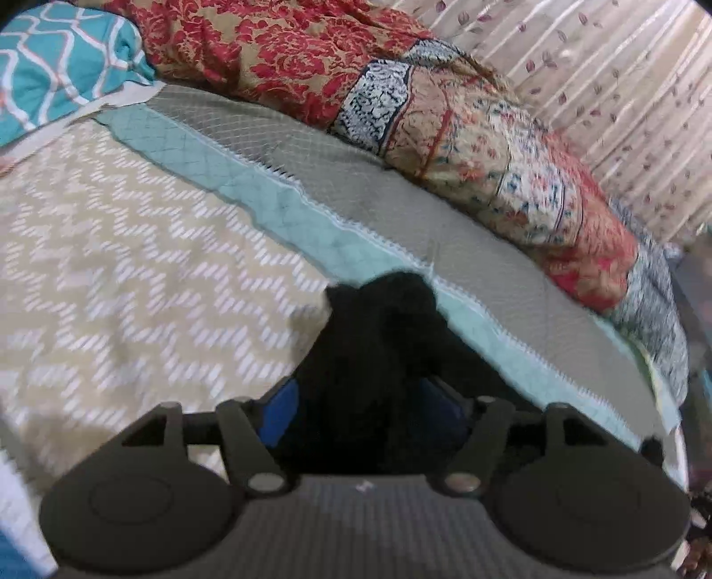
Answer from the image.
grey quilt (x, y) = column 400, row 200
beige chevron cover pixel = column 133, row 267
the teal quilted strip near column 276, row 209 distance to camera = 310 mm
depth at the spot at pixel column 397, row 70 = 483 mm
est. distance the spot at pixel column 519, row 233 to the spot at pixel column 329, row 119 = 346 mm
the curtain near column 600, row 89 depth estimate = 717 mm
